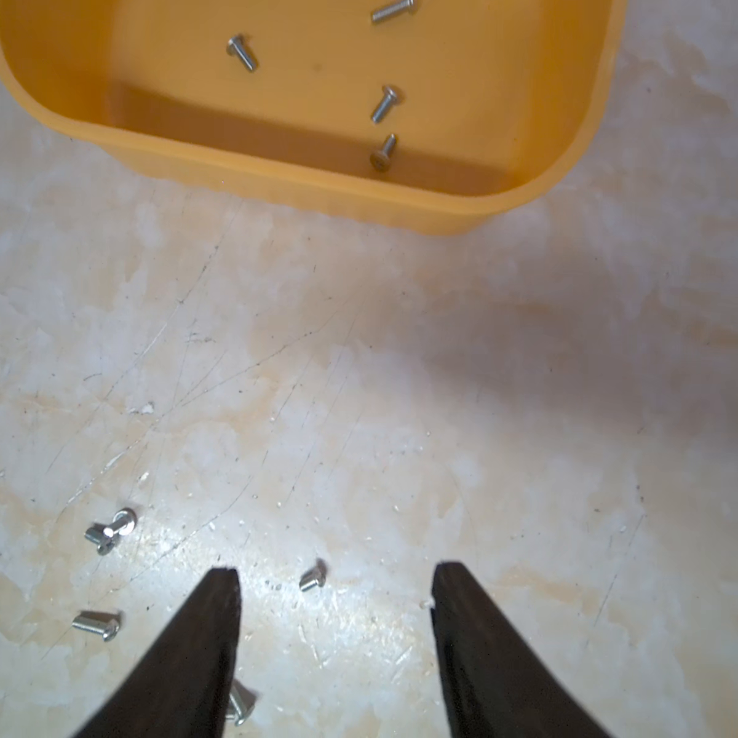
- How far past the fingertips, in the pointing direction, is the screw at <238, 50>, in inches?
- 8.0 in
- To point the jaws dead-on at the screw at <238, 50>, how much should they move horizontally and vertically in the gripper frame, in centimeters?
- Left by 5.1 cm, then up by 12.9 cm
